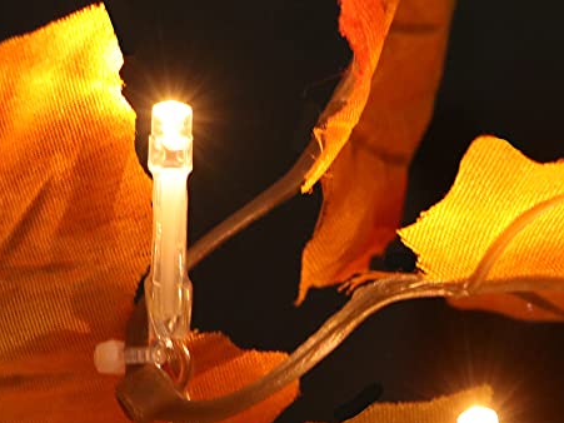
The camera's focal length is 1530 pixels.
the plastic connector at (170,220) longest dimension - 1.1 in
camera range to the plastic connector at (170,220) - 7.1 in
